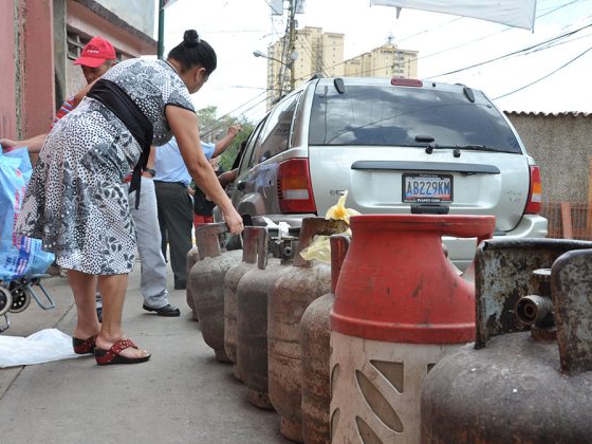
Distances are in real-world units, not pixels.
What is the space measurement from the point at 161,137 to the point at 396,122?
188 cm

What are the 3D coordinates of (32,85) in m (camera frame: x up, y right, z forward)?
(1.81, -3.49, 9.24)

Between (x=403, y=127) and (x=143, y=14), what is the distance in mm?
9666

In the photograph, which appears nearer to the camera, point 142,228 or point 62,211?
point 62,211

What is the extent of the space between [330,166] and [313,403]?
258 centimetres

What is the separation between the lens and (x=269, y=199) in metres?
5.27

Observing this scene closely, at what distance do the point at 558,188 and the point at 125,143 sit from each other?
1817 cm

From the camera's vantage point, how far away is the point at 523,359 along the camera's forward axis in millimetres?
1512

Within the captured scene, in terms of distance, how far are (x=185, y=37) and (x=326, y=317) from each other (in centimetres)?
260

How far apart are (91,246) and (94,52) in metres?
1.95

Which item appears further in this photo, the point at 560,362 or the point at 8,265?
the point at 8,265

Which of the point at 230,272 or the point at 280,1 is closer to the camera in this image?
the point at 230,272

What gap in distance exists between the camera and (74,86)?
11137 millimetres

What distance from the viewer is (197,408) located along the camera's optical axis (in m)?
3.38

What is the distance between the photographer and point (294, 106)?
5.70 metres

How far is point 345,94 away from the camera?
5.37 m

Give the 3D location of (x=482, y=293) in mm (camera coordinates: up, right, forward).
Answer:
(-175, 458, 1670)

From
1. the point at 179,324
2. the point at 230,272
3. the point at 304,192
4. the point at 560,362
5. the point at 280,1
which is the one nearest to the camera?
the point at 560,362

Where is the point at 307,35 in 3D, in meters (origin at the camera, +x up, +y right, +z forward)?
(12.82, 0.77, 47.19)

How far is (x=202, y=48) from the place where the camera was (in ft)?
14.4

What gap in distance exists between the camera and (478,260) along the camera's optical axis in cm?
169

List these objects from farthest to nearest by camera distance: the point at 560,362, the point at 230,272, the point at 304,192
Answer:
the point at 304,192 > the point at 230,272 > the point at 560,362

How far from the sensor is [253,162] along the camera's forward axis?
22.0ft
